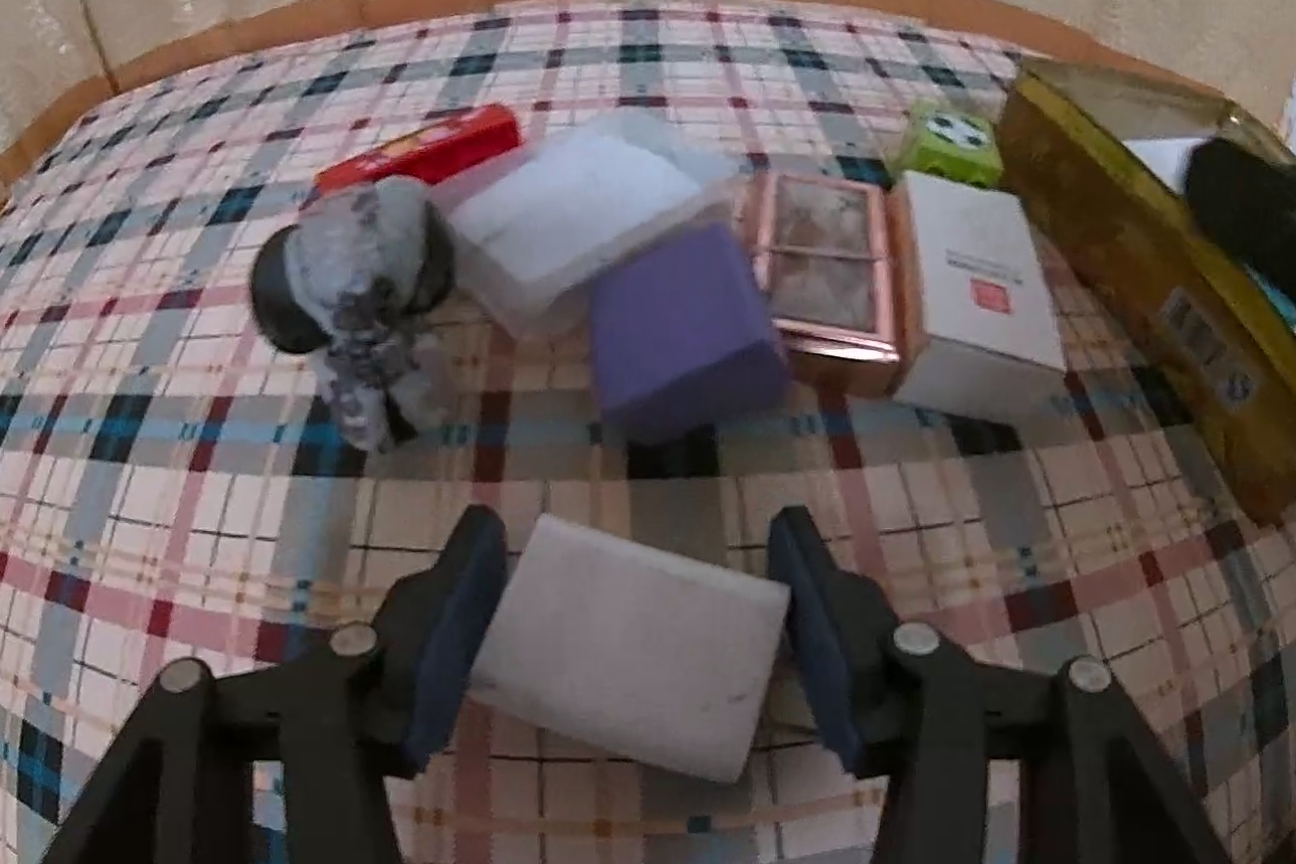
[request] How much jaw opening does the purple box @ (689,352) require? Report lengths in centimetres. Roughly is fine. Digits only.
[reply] 4
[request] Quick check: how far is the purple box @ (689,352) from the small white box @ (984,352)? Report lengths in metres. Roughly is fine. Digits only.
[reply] 0.07
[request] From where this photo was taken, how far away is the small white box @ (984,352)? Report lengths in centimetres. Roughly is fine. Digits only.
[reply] 13
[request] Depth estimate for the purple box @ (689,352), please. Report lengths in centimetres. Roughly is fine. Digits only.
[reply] 13
